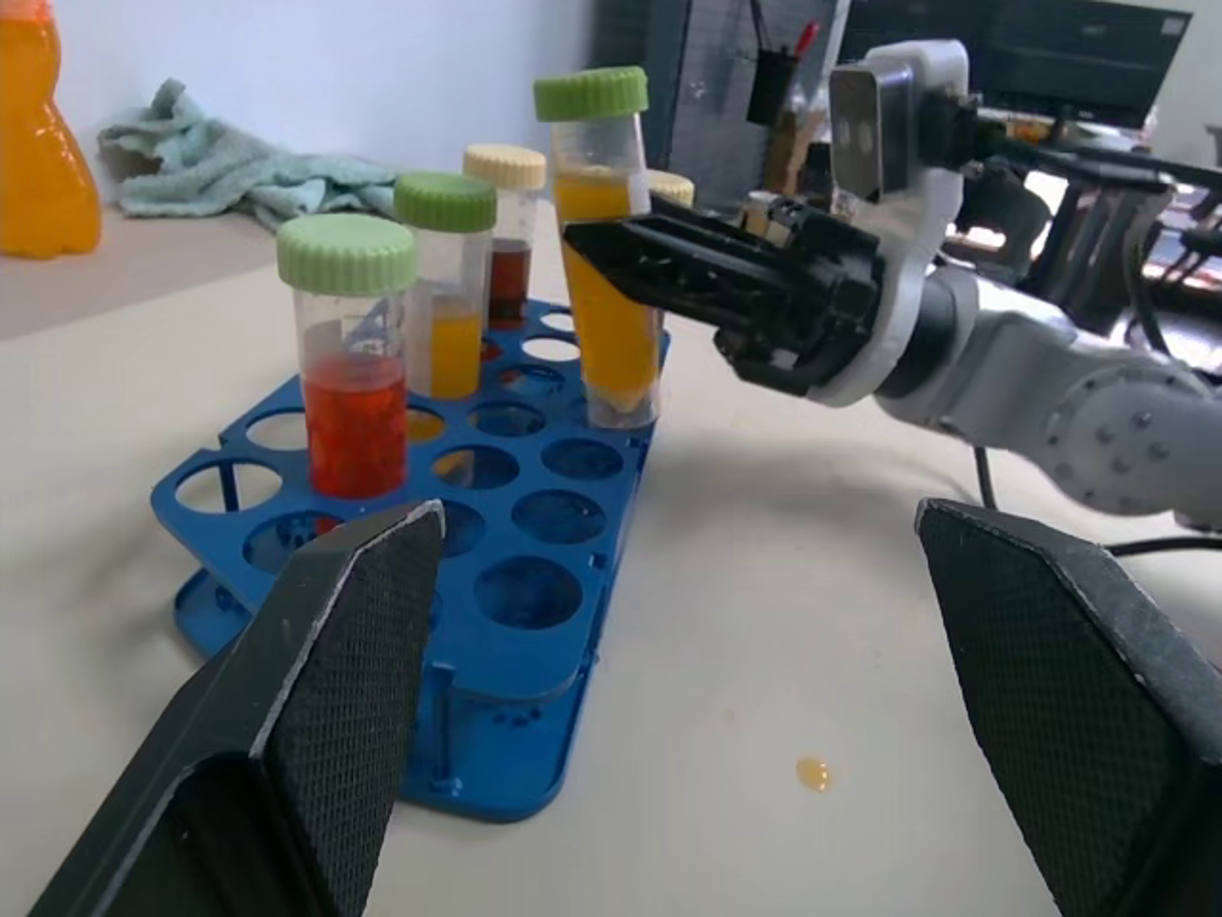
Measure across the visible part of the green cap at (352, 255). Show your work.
Actual size ≈ 3.3 cm
Edges: (277, 255), (415, 255)
Size in pixels = 415 - 277 = 138 px
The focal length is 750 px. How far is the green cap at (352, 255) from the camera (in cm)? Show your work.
Distance from the camera = focal length * actual size / size in pixels = 750 * 3.3 / 138 = 17.9 cm
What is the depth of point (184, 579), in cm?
24.2
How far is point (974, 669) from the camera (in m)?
0.088
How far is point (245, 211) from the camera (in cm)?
60.8
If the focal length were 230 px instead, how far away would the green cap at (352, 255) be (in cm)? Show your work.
Distance from the camera = focal length * actual size / size in pixels = 230 * 3.3 / 138 = 5.5 cm
